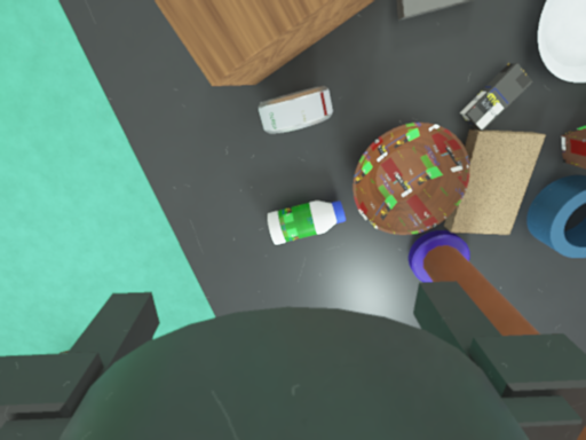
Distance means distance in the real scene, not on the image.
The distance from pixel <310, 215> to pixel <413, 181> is 15.7 cm.
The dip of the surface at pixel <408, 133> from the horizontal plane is 45°.
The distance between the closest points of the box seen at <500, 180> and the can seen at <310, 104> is 19.6 cm.
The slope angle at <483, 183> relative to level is 0°.
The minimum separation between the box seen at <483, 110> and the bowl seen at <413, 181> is 4.0 cm.
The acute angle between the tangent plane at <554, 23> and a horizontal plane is 0°.
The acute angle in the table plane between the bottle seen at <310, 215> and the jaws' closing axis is 15°.
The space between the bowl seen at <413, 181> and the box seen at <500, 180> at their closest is 1.9 cm.
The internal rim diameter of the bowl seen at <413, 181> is 14.5 cm.
